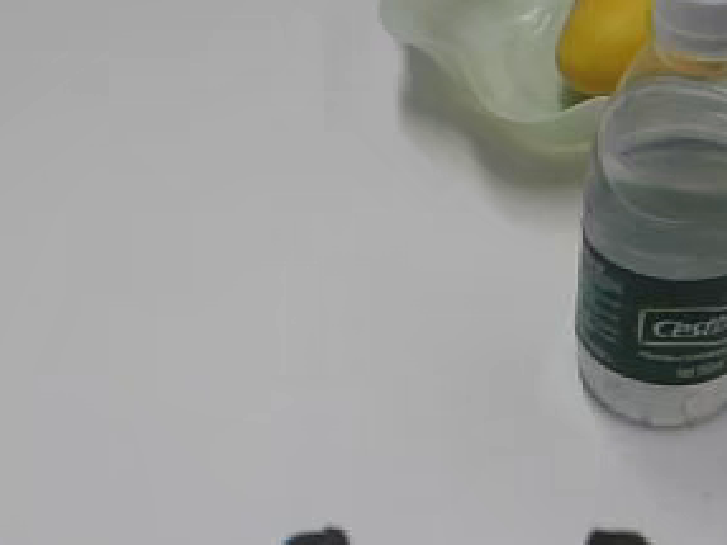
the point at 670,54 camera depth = 0.339 m
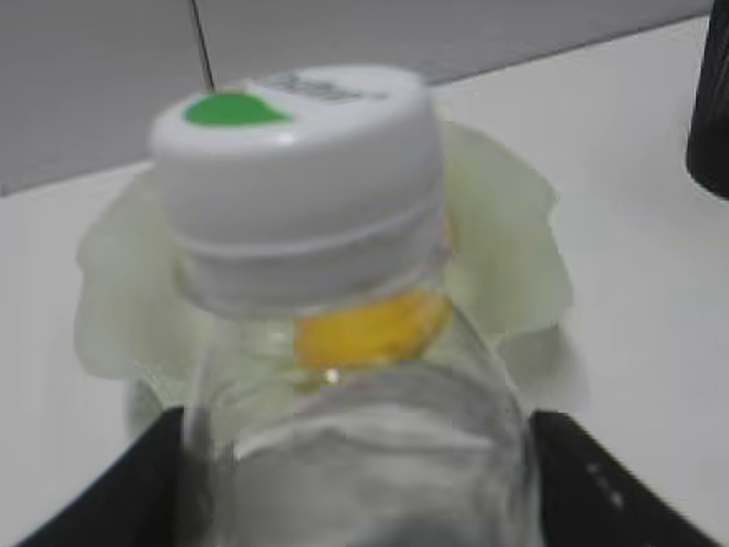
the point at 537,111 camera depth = 0.504 m
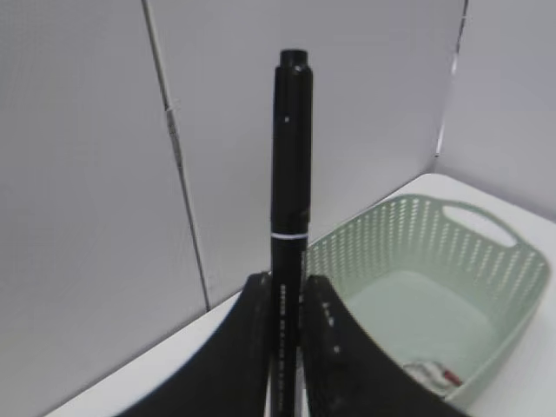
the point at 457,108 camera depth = 0.579 m
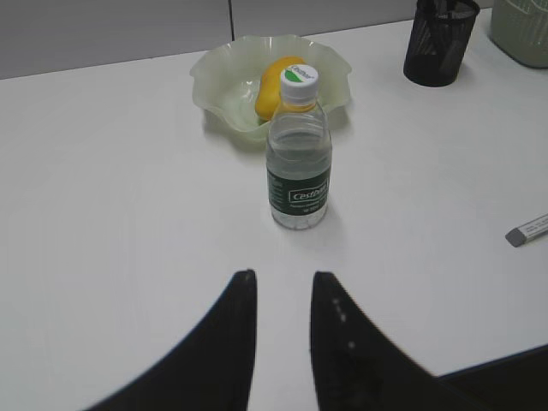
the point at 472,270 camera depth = 0.401 m
